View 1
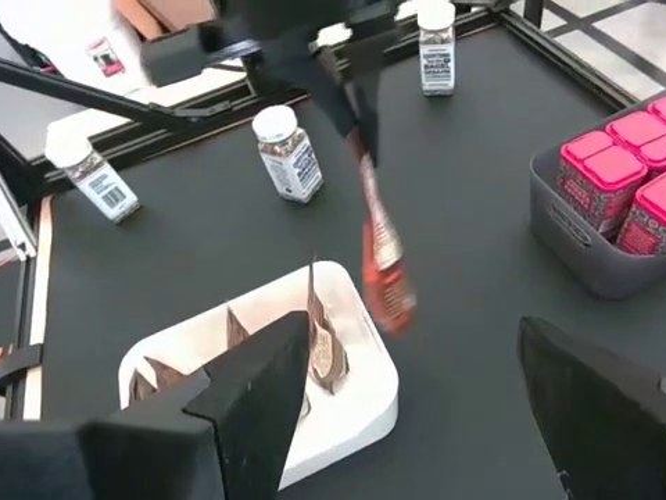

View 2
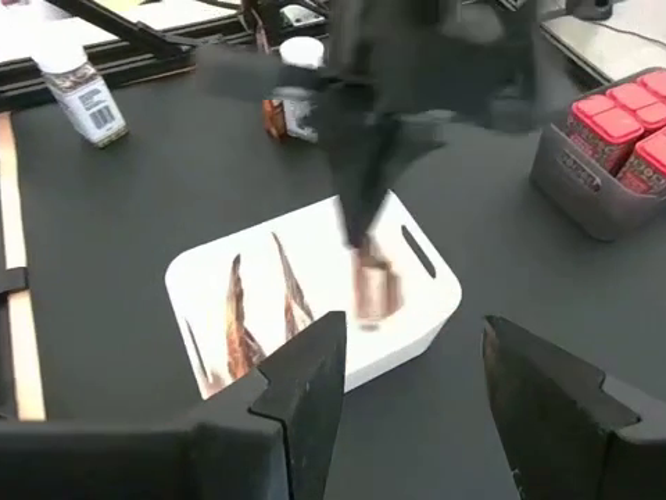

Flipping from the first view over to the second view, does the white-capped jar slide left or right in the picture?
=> left
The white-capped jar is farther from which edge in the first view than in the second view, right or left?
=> left
